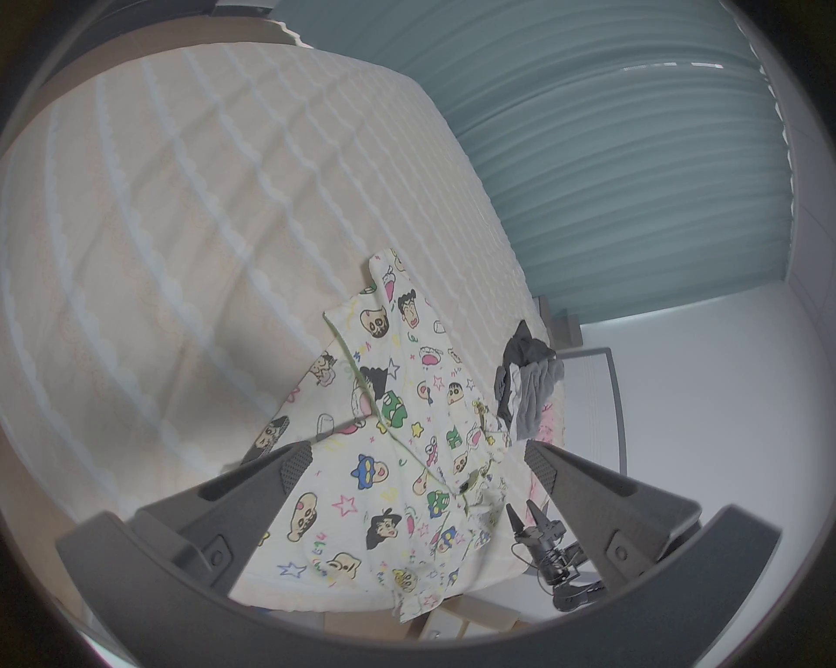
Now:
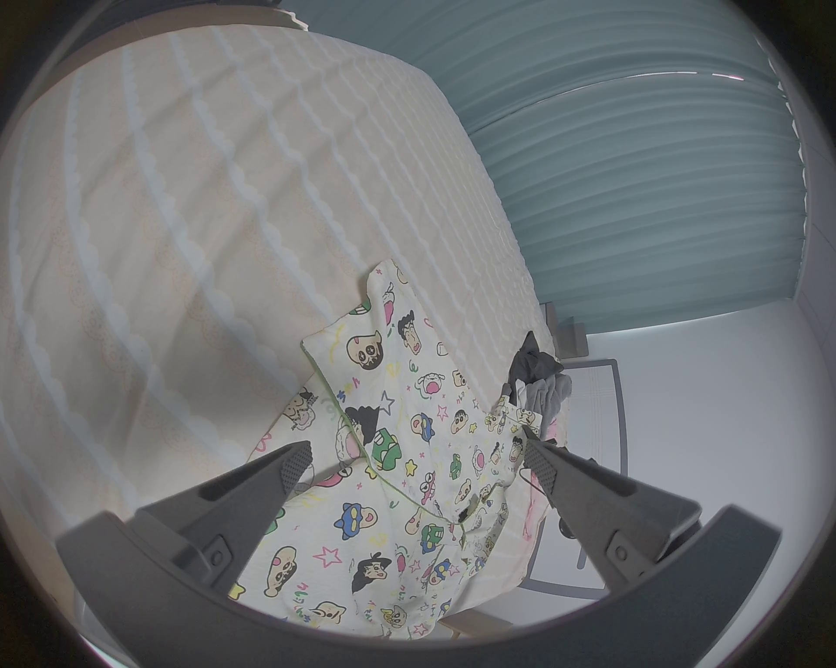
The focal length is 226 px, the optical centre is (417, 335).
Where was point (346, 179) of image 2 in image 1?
[351, 184]
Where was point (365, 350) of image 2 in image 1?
[374, 322]
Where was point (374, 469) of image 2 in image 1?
[384, 424]
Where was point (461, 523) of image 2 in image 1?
[463, 494]
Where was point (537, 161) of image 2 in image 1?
[524, 159]
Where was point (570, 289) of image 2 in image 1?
[562, 282]
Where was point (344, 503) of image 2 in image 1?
[359, 454]
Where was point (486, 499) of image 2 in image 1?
[486, 473]
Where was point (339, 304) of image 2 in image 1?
[351, 285]
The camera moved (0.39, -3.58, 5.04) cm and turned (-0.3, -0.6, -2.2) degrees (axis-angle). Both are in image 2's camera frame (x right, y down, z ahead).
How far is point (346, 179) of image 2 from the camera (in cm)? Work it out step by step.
Same point in image 1: (351, 184)
Lens distortion: too large to triangulate
Depth ≈ 25.7 cm
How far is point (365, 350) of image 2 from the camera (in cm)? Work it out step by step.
Same point in image 1: (374, 322)
Lens distortion: small
With the camera's turn undone = (374, 322) rotated by (0.3, 0.6, 2.2) degrees = (377, 319)
Disparity in y = 319 - 350 = -31 px
Pixels from centre = 319 - 335 = -16 px
Depth = (focal length · move down - pixels from centre · move ahead) / disparity = (226 · (-3.58) - (-16) · 5.04) / (-31) = (-809.08 - (-80.64)) / (-31) = -728.44 / (-31) = 23.5 cm
